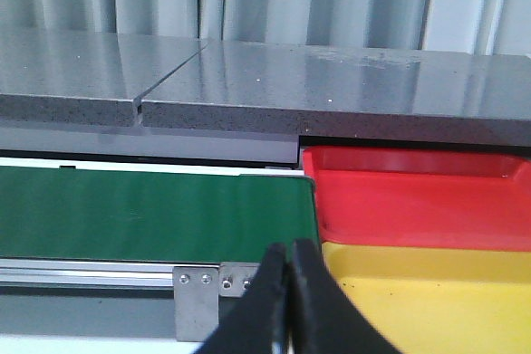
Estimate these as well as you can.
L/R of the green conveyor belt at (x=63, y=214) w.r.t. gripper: Left.
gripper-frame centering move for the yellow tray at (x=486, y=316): Right: 0.164 metres and down: 0.192 metres.
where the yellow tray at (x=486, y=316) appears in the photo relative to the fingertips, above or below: Below.
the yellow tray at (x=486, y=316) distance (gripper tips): 0.330 metres.
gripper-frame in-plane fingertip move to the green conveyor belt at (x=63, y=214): Left: 0.192 metres and down: 0.109 metres.
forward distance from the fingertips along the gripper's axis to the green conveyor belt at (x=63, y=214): 0.237 metres.
